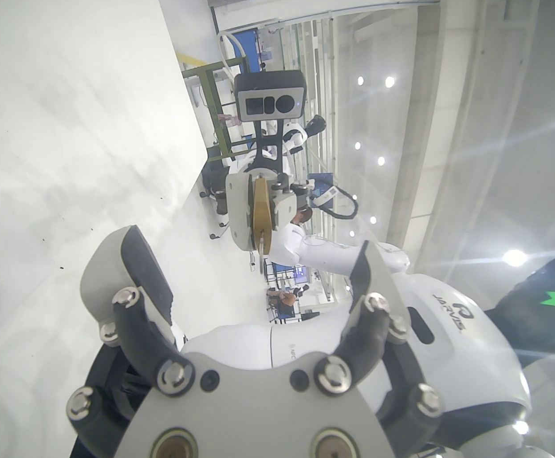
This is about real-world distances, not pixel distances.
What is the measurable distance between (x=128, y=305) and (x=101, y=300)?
0.052ft

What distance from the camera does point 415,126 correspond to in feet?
12.218

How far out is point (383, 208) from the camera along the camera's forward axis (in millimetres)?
4970

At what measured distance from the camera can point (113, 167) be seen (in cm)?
24.9

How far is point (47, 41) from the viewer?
0.167 meters

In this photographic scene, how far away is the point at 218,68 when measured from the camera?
149.4cm

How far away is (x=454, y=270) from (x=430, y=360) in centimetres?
480.9

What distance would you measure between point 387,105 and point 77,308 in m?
5.103

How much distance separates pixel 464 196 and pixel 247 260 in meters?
3.838

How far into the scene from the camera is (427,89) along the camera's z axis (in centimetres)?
335.8

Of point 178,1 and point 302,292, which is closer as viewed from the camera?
point 178,1

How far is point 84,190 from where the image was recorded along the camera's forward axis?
0.202 meters

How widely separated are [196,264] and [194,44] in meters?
3.172

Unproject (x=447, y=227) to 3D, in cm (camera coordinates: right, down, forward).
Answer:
(307.7, -2.0, 390.4)

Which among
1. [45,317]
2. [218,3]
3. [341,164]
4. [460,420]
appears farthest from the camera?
[341,164]

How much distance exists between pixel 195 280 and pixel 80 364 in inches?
68.30

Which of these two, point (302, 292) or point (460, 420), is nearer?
point (460, 420)

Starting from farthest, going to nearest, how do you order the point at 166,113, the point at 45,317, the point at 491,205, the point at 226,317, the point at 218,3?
the point at 218,3, the point at 491,205, the point at 226,317, the point at 166,113, the point at 45,317

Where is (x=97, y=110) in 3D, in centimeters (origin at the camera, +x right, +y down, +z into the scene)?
(-22.0, -14.5, 23.3)

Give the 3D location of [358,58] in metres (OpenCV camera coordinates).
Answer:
(1.627, -3.416, 4.209)

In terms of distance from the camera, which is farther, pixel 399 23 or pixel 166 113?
pixel 399 23

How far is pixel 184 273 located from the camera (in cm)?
161.2

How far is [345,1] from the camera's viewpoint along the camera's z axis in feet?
10.940
